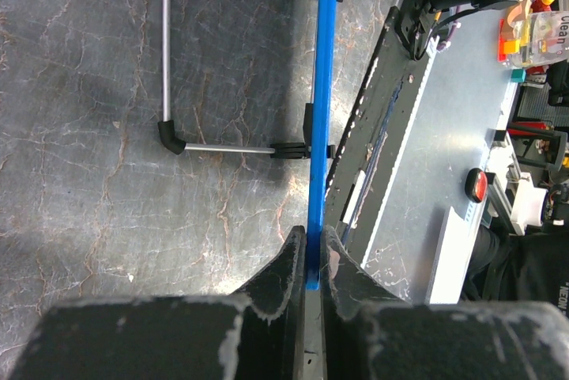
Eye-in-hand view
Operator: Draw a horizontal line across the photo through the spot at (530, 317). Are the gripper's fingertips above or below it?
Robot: above
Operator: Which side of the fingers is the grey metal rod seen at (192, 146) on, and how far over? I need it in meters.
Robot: 0.091 m to the left
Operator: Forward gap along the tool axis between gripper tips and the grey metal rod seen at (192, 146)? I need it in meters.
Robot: 0.110 m
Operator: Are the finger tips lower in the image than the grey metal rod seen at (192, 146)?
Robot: yes
